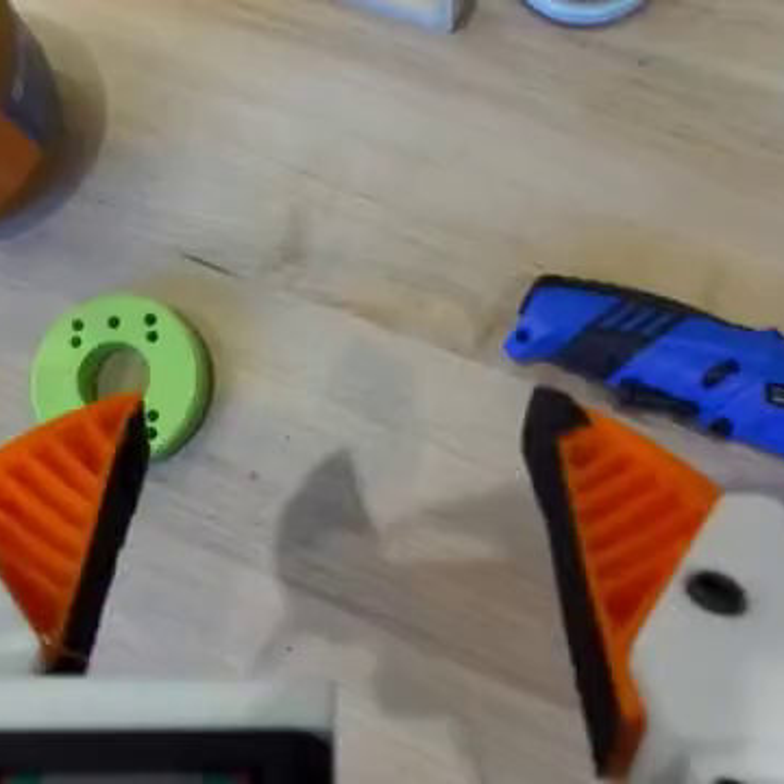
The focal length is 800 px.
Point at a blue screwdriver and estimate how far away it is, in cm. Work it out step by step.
Location: (743, 393)
Endpoints: (743, 443), (780, 333)
Span in pixels = sqrt((780 - 743)^2 + (443 - 333)^2) = 116 px
Actual span ≈ 5.1 cm
Distance from the camera = focal length * actual span / span in pixels = 800 * 5.1 / 116 = 35.2 cm
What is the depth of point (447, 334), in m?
0.399
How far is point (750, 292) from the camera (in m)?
0.384
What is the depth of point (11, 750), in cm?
10.8
